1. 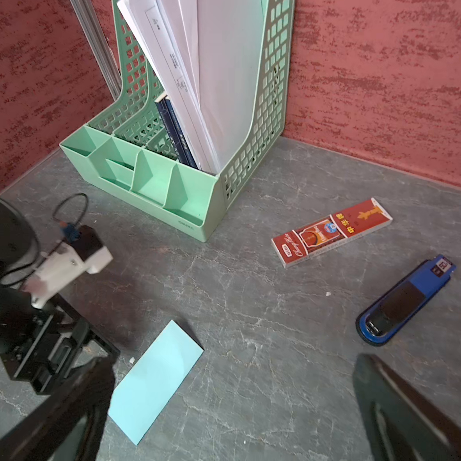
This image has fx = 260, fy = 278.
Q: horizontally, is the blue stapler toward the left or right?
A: right
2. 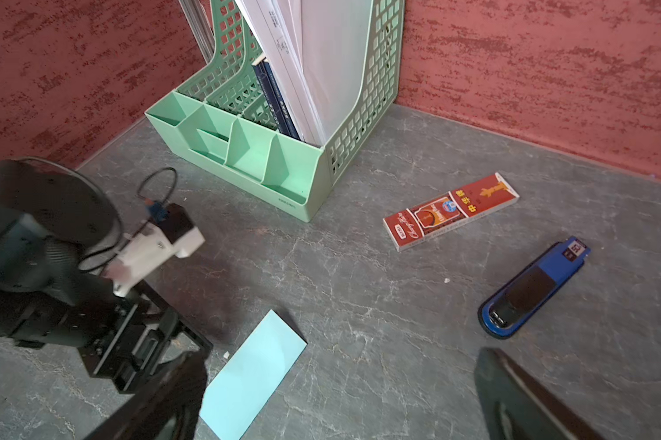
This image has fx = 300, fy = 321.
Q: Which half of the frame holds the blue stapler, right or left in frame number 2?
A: right
